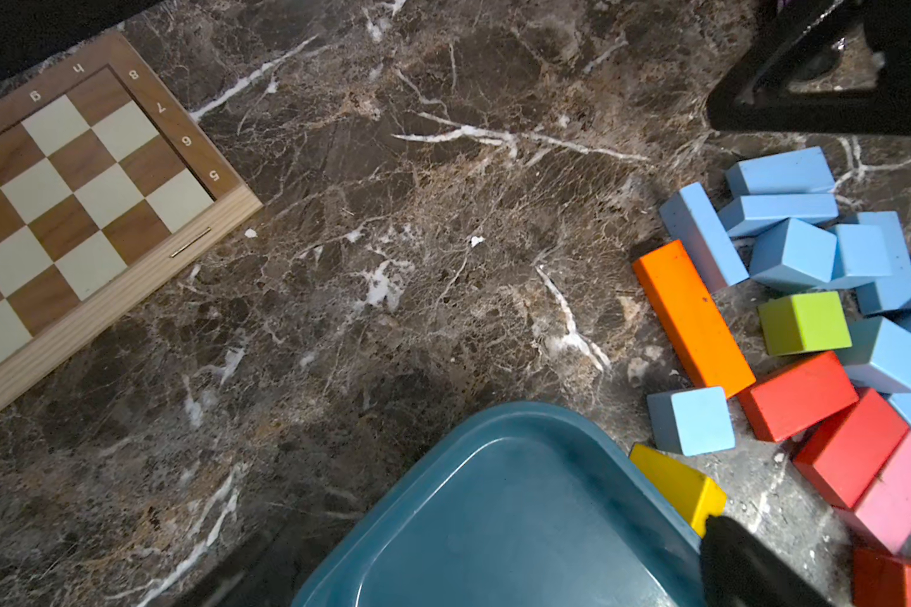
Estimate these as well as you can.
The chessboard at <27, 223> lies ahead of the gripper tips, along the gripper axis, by six inches.
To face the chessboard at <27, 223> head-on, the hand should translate nine inches to the left and one inch up.
